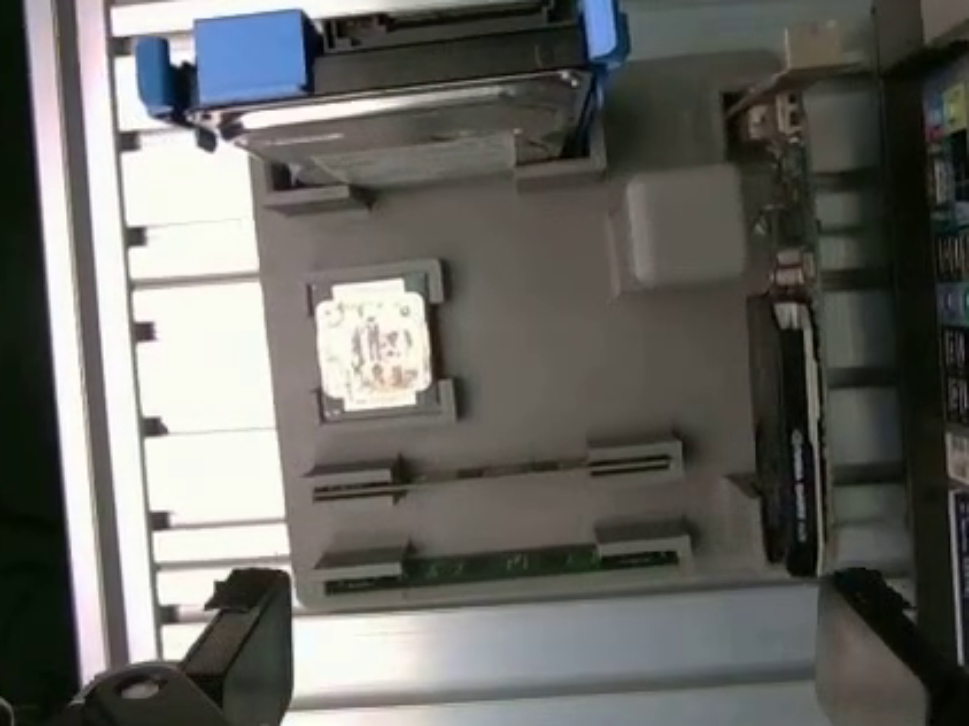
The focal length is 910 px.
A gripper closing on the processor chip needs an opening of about 1.7 inches.
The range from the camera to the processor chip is 13.6 inches.
